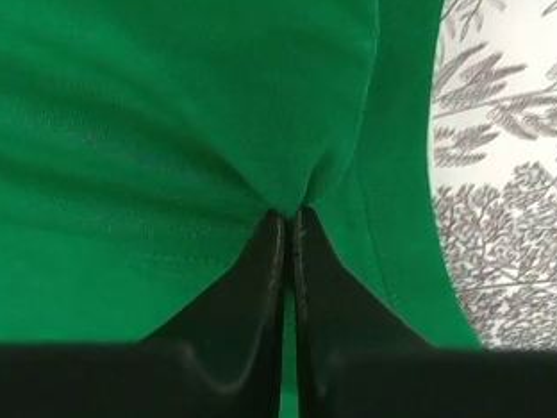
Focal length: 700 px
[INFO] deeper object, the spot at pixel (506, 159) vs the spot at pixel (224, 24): The spot at pixel (506, 159).
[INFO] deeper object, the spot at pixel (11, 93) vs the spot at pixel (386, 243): The spot at pixel (386, 243).
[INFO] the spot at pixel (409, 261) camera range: 22.1 centimetres.
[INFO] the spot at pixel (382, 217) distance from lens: 21.3 centimetres.
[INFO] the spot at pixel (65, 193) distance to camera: 20.6 centimetres.
